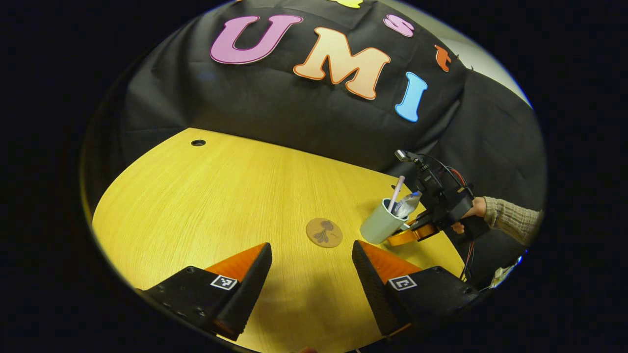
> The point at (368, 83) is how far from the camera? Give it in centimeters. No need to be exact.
49 centimeters
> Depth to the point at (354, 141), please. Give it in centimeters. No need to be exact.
66 centimeters
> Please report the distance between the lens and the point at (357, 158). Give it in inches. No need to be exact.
28 inches
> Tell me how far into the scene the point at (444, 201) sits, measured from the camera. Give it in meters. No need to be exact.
0.23 meters
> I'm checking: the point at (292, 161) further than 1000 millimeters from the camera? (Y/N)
N
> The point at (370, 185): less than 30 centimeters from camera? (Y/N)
N
